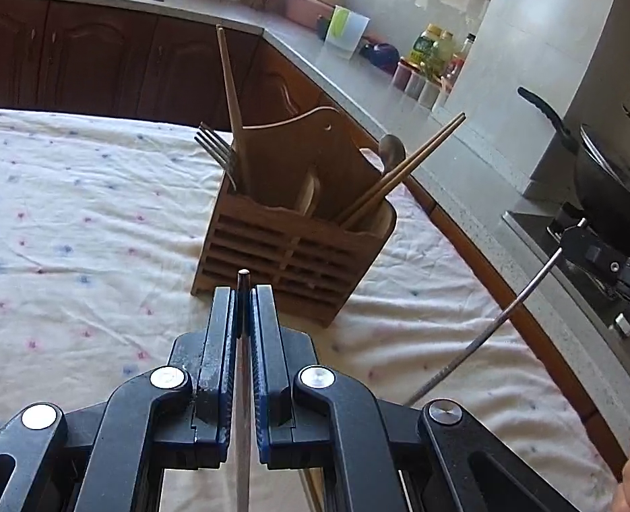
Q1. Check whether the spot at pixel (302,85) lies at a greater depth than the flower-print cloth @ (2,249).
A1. yep

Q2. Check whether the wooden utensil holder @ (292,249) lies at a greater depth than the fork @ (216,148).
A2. yep

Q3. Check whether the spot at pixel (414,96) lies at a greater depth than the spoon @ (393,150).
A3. yep

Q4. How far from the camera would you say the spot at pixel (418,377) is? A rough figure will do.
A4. ~41 cm

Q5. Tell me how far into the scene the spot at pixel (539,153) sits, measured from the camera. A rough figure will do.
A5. ~83 cm

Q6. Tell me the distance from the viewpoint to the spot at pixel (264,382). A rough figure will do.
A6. ~8 cm

